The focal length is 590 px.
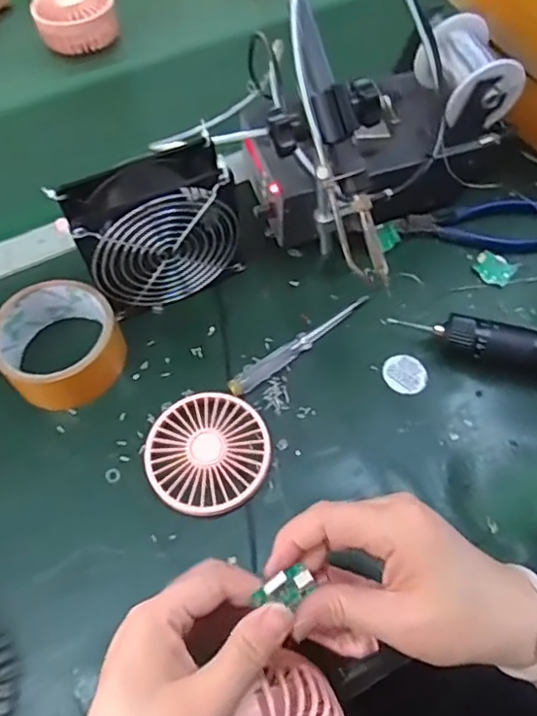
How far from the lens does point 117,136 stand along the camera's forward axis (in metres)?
0.72

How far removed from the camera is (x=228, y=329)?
0.49 meters

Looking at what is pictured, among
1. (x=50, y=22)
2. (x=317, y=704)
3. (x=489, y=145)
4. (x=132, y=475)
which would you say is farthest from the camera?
(x=50, y=22)

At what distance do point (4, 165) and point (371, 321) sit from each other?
0.48m

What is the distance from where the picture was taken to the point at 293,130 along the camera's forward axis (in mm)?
374

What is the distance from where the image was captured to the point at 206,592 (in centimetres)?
30.5

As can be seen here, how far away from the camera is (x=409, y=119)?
504 mm

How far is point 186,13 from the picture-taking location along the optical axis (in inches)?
28.88

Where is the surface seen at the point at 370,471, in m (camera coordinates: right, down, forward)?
(0.074, 0.082, 0.432)

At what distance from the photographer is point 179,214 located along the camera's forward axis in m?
0.44

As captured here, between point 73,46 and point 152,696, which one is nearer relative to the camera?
point 152,696

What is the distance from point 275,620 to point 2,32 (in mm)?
721

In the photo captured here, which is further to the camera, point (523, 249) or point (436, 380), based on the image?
point (523, 249)

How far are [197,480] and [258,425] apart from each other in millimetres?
59

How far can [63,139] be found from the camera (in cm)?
70.9

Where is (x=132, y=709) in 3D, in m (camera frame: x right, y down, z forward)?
(-0.059, 0.152, 0.264)

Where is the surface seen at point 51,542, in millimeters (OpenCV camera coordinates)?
(-147, 125, 413)

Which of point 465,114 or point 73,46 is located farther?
point 73,46

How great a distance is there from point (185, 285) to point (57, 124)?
0.37 metres

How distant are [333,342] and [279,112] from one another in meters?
0.18

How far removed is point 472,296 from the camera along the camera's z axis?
0.49 metres

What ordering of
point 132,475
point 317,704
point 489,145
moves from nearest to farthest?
point 317,704 < point 132,475 < point 489,145

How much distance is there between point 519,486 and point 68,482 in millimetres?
323
